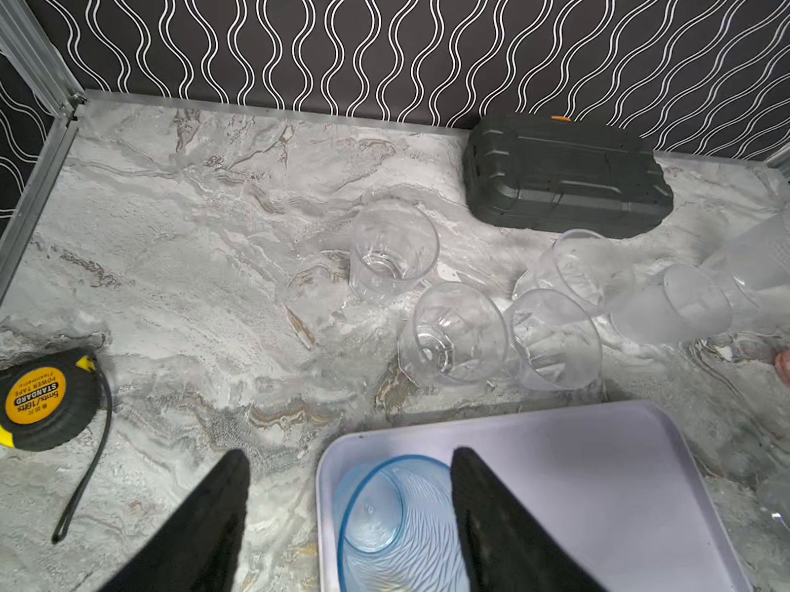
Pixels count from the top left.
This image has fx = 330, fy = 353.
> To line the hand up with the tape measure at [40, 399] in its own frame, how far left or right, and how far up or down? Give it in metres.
0.246 m to the left, then 0.109 m down
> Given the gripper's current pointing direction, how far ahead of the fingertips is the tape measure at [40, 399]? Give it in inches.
5.1 in
